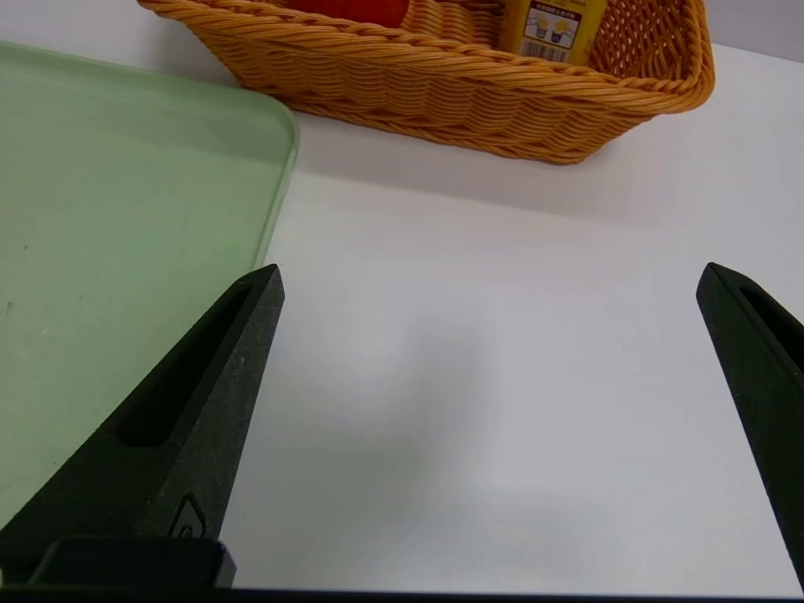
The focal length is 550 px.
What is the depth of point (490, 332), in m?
0.286
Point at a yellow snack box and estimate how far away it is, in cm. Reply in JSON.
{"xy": [550, 26], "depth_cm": 32.8}
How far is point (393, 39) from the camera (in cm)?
25.3
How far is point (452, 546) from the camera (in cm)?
23.4
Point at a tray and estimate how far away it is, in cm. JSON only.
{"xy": [96, 172], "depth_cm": 29.1}
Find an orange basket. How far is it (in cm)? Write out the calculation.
Location: (416, 80)
Opposite edges: (239, 82), (713, 82)
Apparent span = 713 − 239 = 474 px
True span ≈ 26.1 cm
Distance from the camera = focal length × true span / apparent span = 550 × 26.1 / 474 = 30.3 cm
